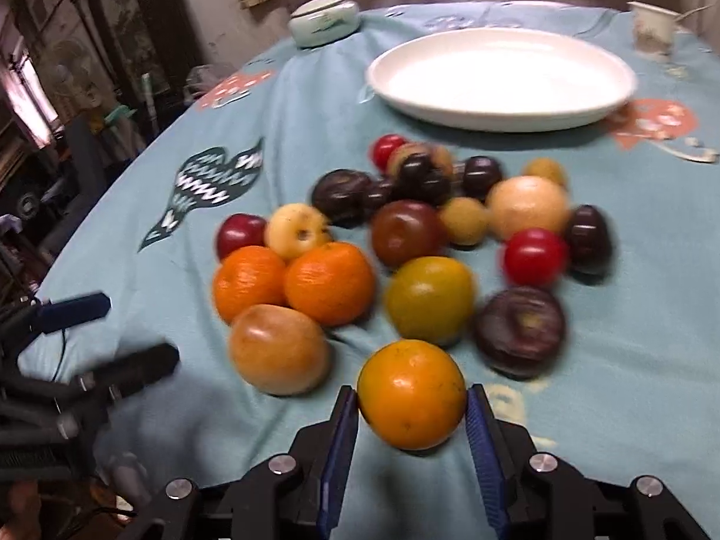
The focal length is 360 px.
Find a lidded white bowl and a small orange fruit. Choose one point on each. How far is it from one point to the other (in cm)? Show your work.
Lidded white bowl: pixel (325, 19), depth ≈ 48.8 cm
Small orange fruit: pixel (411, 393), depth ≈ 10.9 cm
Offset across the image ≈ 56.4 cm
Depth offset = 48.8 − 10.9 = 37.9 cm
Distance = √(offset across the image² + depth offset²) = √(56.4² + 37.9²) = 68.0 cm
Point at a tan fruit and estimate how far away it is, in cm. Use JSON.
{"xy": [278, 348], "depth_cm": 14.0}
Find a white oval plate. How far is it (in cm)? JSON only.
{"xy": [501, 123], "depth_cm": 22.5}
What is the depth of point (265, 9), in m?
1.013
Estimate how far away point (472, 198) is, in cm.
21.1
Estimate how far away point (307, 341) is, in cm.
14.6
